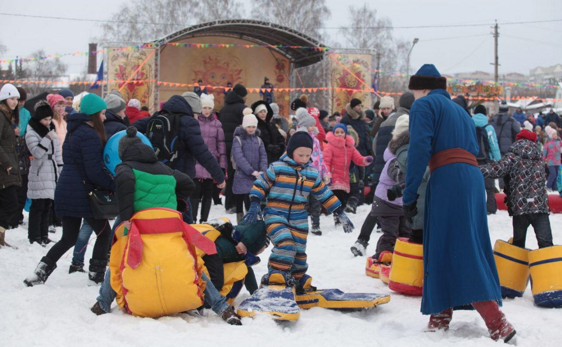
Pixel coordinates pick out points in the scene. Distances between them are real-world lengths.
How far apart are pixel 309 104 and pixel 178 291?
35039mm

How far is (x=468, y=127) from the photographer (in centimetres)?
452

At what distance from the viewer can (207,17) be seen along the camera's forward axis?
40219 millimetres

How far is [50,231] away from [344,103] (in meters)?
13.6

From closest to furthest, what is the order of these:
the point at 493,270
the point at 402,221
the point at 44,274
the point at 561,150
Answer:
1. the point at 493,270
2. the point at 44,274
3. the point at 402,221
4. the point at 561,150

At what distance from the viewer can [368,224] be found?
761 centimetres

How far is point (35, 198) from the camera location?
7773 mm

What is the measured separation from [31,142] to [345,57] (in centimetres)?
1436

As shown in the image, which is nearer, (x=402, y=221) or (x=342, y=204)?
(x=402, y=221)

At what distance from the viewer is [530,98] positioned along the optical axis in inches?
1180

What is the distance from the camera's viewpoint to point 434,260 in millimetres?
4363

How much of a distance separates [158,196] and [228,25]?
54.3 ft

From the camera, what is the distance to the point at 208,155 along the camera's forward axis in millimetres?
6688

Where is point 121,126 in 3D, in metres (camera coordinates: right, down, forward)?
(-1.70, -0.50, 6.64)

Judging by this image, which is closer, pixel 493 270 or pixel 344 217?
pixel 493 270

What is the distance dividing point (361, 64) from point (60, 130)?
13.5 meters

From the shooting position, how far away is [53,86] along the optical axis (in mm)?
57219

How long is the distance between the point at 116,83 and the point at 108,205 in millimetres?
13915

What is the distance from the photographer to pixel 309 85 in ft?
133

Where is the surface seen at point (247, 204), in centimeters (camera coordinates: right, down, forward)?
(-52, 47, 968)

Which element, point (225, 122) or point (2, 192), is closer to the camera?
point (2, 192)

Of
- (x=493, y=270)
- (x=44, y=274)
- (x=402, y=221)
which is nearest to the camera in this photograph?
(x=493, y=270)

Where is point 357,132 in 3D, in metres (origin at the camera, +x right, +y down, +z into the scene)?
(1.52, -0.81, 12.39)
